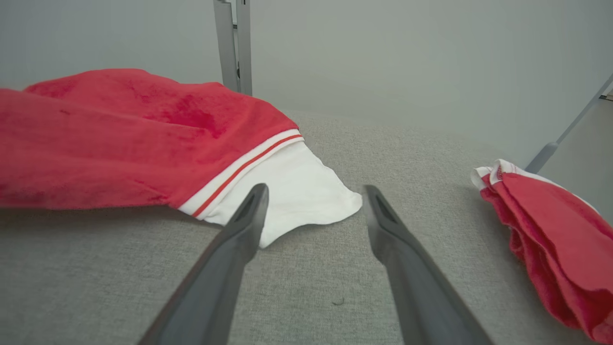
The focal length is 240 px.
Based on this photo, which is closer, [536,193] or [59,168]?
[59,168]

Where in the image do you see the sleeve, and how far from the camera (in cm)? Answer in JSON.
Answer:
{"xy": [297, 191], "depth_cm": 21.4}

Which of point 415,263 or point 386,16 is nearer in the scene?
point 415,263

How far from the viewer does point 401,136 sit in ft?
1.12

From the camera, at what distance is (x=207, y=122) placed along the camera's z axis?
235 millimetres

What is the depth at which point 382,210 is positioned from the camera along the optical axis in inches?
3.56

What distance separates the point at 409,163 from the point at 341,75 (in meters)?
0.41

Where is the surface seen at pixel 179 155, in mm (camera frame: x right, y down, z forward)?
(-105, -13, 198)

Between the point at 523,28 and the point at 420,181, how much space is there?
57.9 centimetres

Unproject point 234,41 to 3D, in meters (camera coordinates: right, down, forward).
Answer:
(-0.171, -0.317, 0.577)

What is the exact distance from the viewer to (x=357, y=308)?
0.15m

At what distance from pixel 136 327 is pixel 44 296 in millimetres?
66

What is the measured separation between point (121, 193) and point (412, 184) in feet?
0.85

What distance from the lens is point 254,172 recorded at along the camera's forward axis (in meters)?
0.22

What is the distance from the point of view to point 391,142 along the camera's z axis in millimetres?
324

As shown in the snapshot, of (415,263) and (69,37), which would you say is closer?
(415,263)

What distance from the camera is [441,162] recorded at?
0.979 feet

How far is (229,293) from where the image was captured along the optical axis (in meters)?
0.07
